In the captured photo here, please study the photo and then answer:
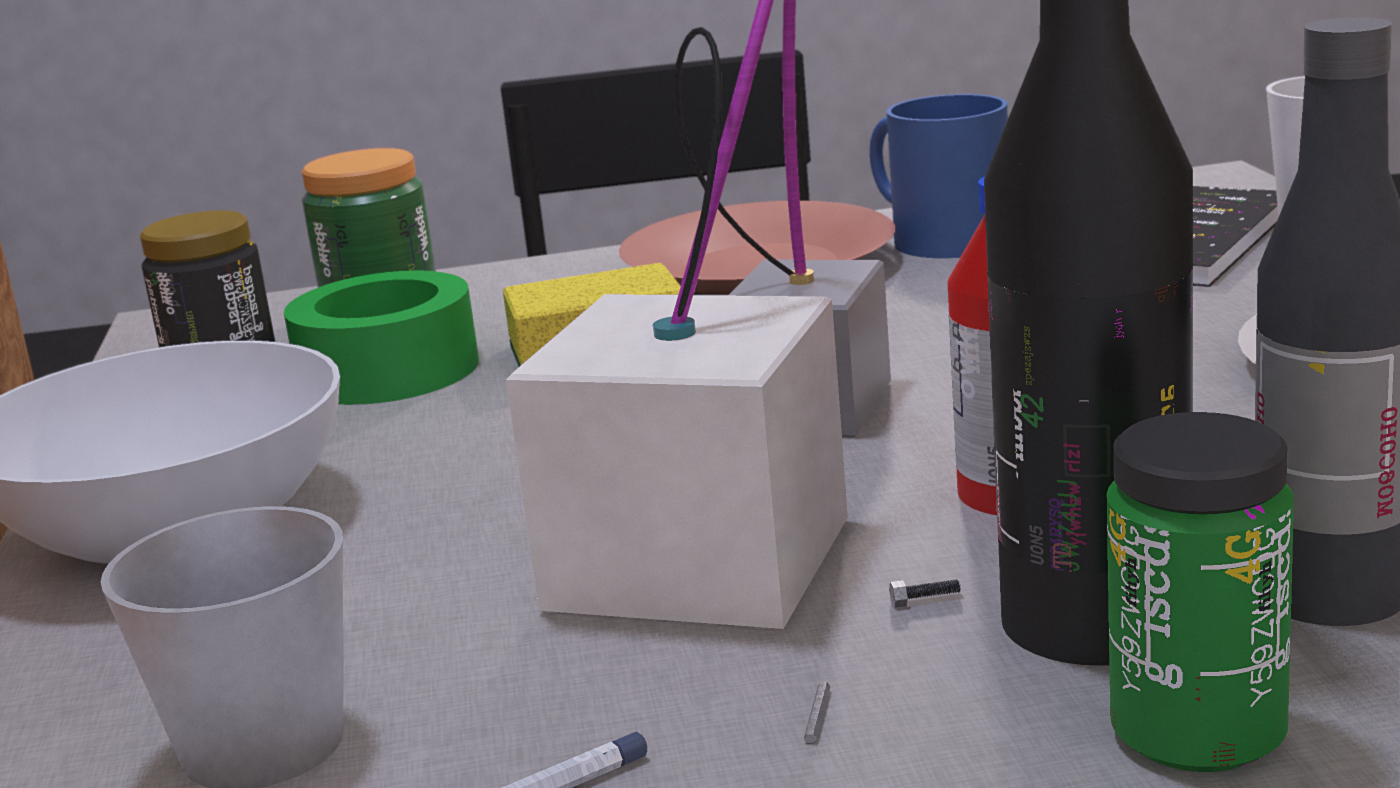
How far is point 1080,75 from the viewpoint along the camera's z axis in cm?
62.3

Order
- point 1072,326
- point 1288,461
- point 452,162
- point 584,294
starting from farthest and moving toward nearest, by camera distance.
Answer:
point 452,162, point 584,294, point 1288,461, point 1072,326

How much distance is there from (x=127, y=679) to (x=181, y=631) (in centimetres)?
14.6

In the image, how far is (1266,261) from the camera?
67.4 cm

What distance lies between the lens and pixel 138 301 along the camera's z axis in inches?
178.12

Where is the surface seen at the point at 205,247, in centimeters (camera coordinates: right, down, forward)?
(-28.9, -8.6, 103.1)

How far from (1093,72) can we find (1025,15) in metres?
3.998

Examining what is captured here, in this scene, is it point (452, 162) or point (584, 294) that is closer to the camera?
point (584, 294)

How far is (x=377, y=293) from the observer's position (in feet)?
3.675

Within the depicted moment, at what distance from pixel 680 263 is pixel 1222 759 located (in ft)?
2.302

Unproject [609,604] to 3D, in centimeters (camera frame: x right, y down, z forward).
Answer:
(-3.9, 9.0, 75.7)

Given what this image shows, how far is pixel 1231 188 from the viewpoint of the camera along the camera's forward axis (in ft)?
4.119

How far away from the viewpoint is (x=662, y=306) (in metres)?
0.800

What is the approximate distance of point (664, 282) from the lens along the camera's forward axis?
108.4 cm

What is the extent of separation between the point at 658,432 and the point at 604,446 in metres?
0.026

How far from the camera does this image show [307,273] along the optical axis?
453.7 cm
